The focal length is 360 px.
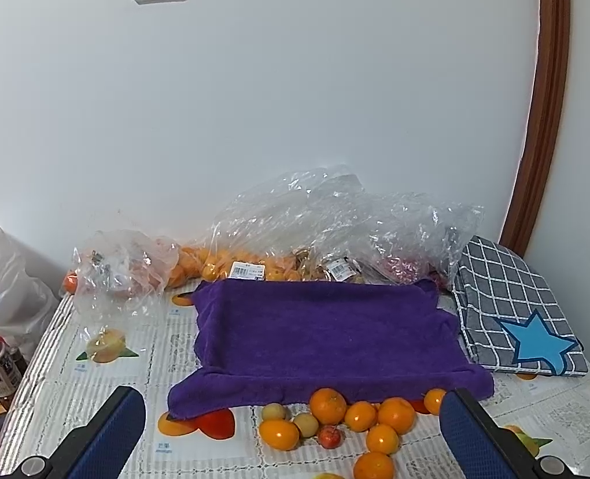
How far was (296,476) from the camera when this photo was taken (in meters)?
0.285

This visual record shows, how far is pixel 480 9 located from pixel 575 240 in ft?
1.748

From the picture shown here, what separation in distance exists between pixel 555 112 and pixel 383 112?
1.415 feet

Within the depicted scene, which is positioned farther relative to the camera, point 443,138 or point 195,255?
point 443,138

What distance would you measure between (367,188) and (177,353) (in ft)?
1.529

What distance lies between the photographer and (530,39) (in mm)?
598

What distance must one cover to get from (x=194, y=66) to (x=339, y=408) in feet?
1.824

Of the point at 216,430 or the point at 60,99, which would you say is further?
the point at 60,99

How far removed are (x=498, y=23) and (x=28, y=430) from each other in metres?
1.055

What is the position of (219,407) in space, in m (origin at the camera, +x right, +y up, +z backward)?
(-0.084, -0.182, -0.354)

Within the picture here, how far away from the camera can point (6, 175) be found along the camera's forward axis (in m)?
0.524

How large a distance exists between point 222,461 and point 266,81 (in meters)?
0.565

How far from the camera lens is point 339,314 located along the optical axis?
0.533 metres

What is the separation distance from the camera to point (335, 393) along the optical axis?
0.355 meters

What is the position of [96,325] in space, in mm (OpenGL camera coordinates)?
(-277, -112, -431)

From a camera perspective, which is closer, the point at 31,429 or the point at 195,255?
the point at 31,429

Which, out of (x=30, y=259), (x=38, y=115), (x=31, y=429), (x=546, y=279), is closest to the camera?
(x=31, y=429)

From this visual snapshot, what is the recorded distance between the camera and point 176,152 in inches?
23.40

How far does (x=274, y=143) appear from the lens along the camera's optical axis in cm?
62.4

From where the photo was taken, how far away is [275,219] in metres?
0.639

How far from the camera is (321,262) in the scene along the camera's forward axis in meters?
0.606

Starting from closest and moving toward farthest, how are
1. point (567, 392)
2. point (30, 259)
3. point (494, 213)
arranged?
point (567, 392) → point (30, 259) → point (494, 213)

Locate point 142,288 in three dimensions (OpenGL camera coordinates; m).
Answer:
(-0.230, -0.069, -0.497)
